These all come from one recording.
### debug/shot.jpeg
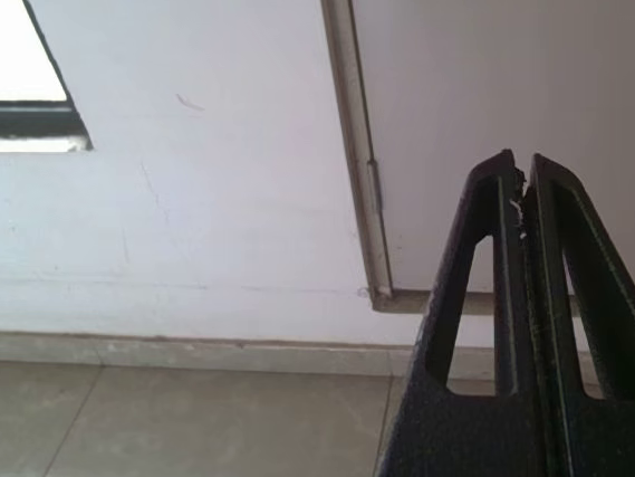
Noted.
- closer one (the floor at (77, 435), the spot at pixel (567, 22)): the spot at pixel (567, 22)
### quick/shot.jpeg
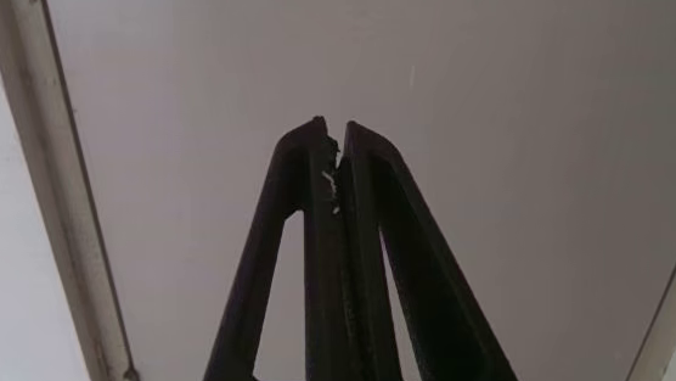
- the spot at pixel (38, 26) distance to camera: 56 cm
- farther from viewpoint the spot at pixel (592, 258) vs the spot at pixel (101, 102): the spot at pixel (592, 258)
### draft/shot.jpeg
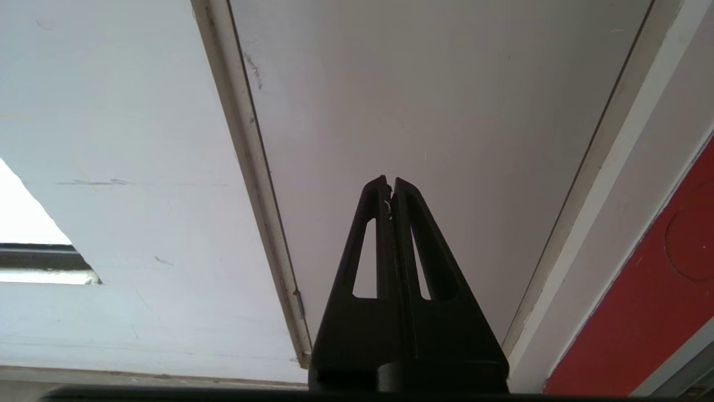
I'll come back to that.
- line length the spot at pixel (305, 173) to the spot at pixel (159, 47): 27 cm
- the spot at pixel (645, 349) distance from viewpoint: 60 cm
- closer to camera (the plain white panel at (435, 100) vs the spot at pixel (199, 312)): the plain white panel at (435, 100)
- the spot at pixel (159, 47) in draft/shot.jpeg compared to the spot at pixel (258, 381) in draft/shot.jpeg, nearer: the spot at pixel (159, 47) in draft/shot.jpeg
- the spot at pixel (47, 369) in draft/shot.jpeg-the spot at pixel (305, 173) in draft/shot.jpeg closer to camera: the spot at pixel (305, 173) in draft/shot.jpeg
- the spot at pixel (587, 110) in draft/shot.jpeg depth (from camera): 51 cm
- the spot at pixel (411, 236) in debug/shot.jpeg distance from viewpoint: 127 cm
